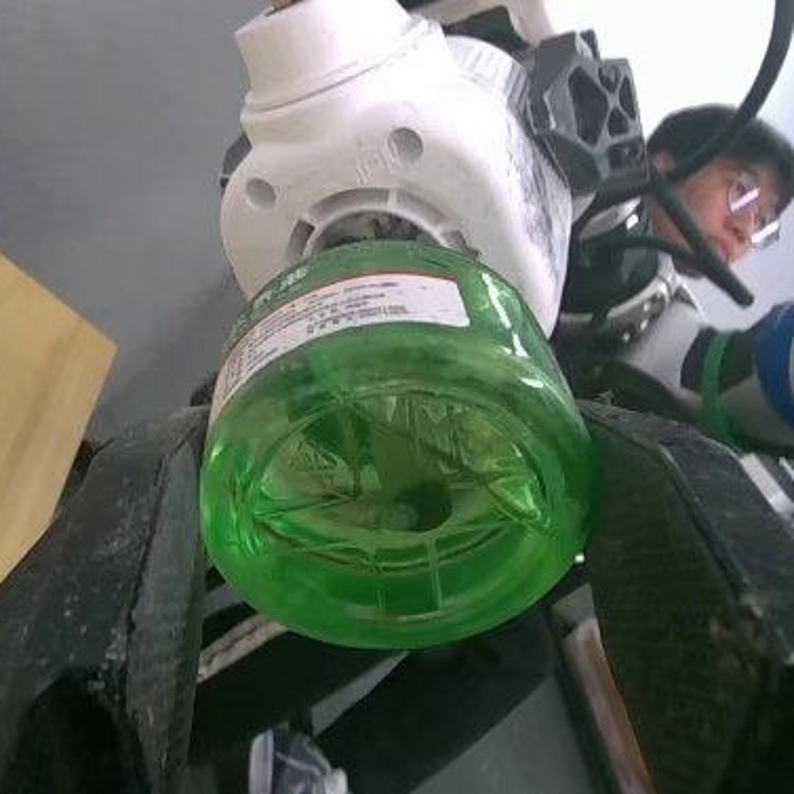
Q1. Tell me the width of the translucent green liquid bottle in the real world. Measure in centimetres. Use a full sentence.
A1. The physical width of the translucent green liquid bottle comes out to 4.1 cm.

